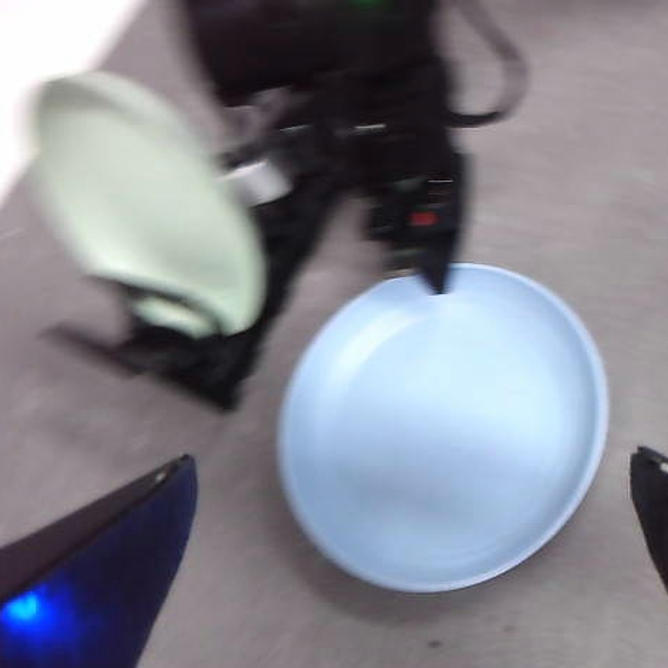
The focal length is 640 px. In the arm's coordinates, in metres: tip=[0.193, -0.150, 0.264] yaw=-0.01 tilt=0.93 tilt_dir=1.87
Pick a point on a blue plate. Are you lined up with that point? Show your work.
Blue plate: at (444, 418)
Going straight down, the gripper lands at: (613, 625)
Gap right in the picture: about -0.083 m
Gap up in the picture: about 0.123 m
Picture right, in the arm's axes = (cos(yaw), sin(yaw)) = (cos(-0.01), sin(-0.01)) = (1.000, -0.010)
Picture up, in the arm's axes = (-sin(yaw), cos(yaw)) = (0.010, 1.000)
Move = gap right * picture right + gap up * picture up = -0.083 * (1.000, -0.010) + 0.123 * (0.010, 1.000) = (-0.082, 0.124) m
Target = tip + move = (0.193, -0.150) + (-0.082, 0.124) = (0.111, -0.026) m
Distance to move = sqrt((-0.082)^2 + 0.124^2) = 0.149 m
Lined up (within 0.02 m)? 0.149 >= 0.02, so no
